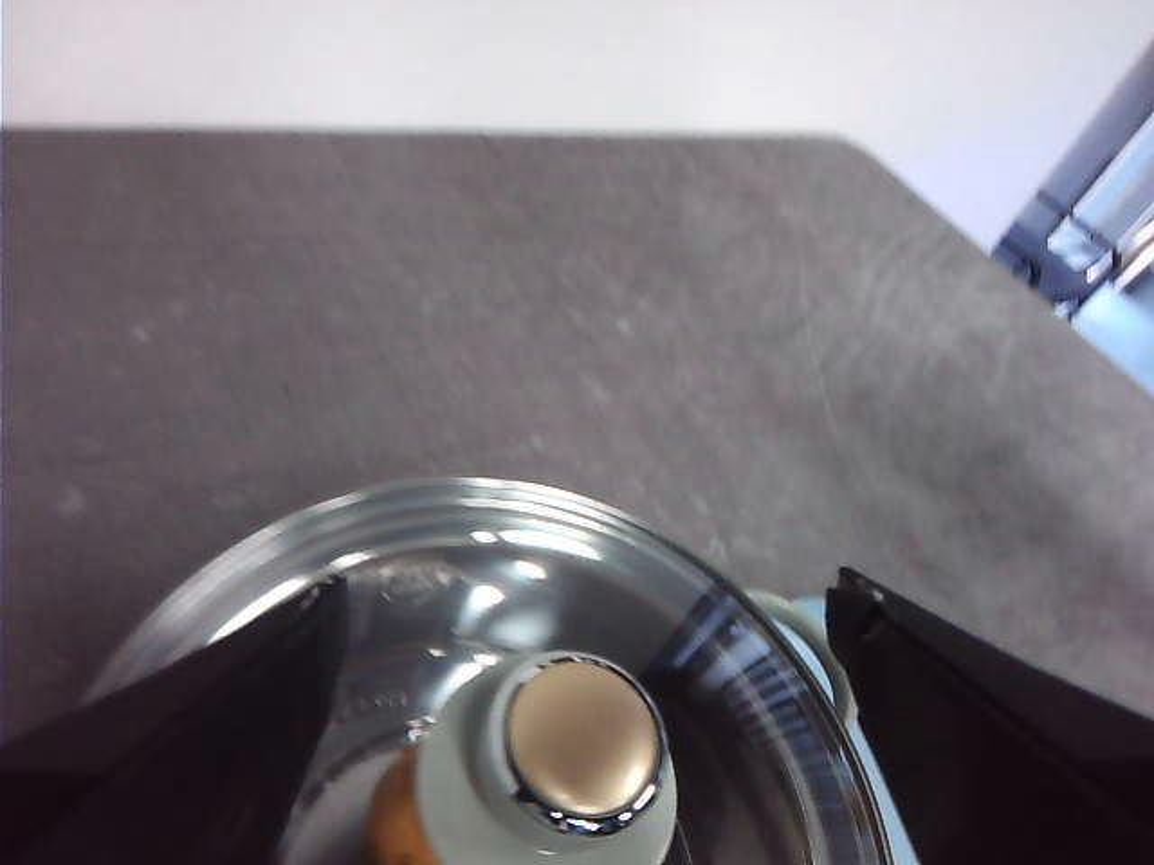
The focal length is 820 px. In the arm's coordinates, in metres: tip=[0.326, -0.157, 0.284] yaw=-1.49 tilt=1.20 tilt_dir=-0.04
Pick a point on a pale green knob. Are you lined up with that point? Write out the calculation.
Pale green knob: at (577, 746)
Spot straight below the gripper: (466, 848)
Gap right in the picture: about 0.021 m
Gap up in the picture: about 0.017 m
Picture right, in the arm's axes = (cos(yaw), sin(yaw)) = (cos(-1.49), sin(-1.49)) = (0.081, -0.997)
Picture up, in the arm's axes = (-sin(yaw), cos(yaw)) = (0.997, 0.081)
Move = gap right * picture right + gap up * picture up = 0.021 * (0.081, -0.997) + 0.017 * (0.997, 0.081) = (0.019, -0.020) m
Target = tip + move = (0.326, -0.157) + (0.019, -0.020) = (0.345, -0.177) m
Length of the move = sqrt(0.019^2 + (-0.020)^2) = 0.028 m
Lined up (within 0.02 m)? 0.028 >= 0.02, so no
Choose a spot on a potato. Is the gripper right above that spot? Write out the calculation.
Potato: at (392, 817)
Spot straight below the gripper: (466, 848)
Gap right in the picture: about -0.014 m
Gap up in the picture: about 0.038 m
Picture right, in the arm's axes = (cos(yaw), sin(yaw)) = (cos(-1.49), sin(-1.49)) = (0.081, -0.997)
Picture up, in the arm's axes = (-sin(yaw), cos(yaw)) = (0.997, 0.081)
Move = gap right * picture right + gap up * picture up = -0.014 * (0.081, -0.997) + 0.038 * (0.997, 0.081) = (0.037, 0.017) m
Target = tip + move = (0.326, -0.157) + (0.037, 0.017) = (0.363, -0.140) m
Length of the move = sqrt(0.037^2 + 0.017^2) = 0.041 m
Lined up (within 0.02 m)? 0.041 >= 0.02, so no
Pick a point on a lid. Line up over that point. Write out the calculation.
Lid: at (489, 597)
Spot straight below the gripper: (466, 848)
Gap right in the picture: about 0.009 m
Gap up in the picture: about 0.120 m
Picture right, in the arm's axes = (cos(yaw), sin(yaw)) = (cos(-1.49), sin(-1.49)) = (0.081, -0.997)
Picture up, in the arm's axes = (-sin(yaw), cos(yaw)) = (0.997, 0.081)
Move = gap right * picture right + gap up * picture up = 0.009 * (0.081, -0.997) + 0.120 * (0.997, 0.081) = (0.120, 0.001) m
Target = tip + move = (0.326, -0.157) + (0.120, 0.001) = (0.446, -0.156) m
Length of the move = sqrt(0.120^2 + 0.001^2) = 0.120 m
Lined up already (within 0.02 m)? 0.120 >= 0.02, so no
